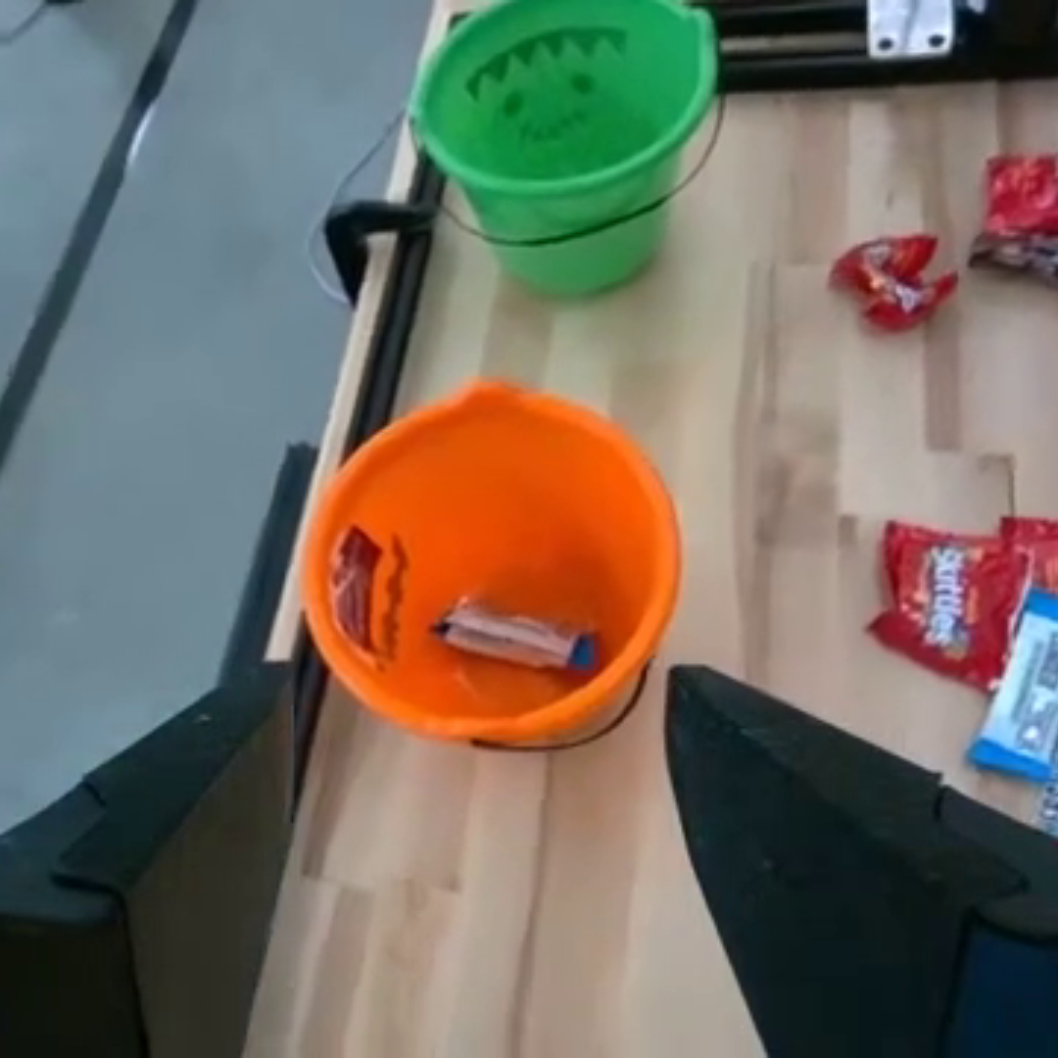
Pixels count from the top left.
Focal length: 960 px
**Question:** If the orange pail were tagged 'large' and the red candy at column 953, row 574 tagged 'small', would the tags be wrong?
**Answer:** no

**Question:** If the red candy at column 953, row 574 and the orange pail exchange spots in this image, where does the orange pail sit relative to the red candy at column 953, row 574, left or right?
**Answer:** right

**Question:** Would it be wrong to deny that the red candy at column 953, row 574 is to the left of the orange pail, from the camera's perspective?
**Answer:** no

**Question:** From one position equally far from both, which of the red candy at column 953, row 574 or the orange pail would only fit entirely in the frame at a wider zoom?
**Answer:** the orange pail

